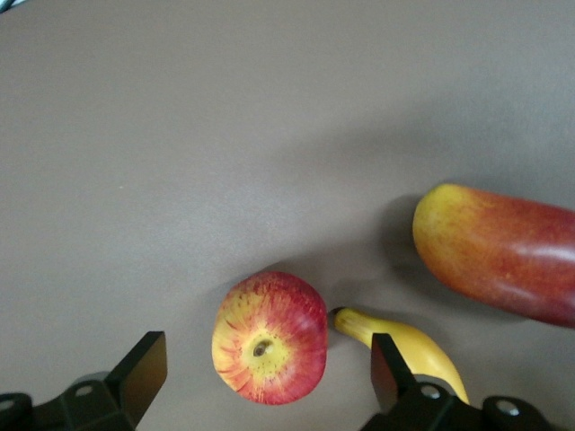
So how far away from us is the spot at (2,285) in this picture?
26.9 centimetres
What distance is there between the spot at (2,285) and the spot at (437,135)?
33.9 centimetres
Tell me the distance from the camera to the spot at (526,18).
21.4 centimetres
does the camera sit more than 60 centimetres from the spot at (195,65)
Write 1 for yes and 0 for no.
0
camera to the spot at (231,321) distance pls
18.7 centimetres
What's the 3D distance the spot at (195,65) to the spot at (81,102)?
8.9 centimetres
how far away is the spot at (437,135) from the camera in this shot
22.5 centimetres
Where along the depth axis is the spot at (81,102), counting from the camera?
25.1 centimetres
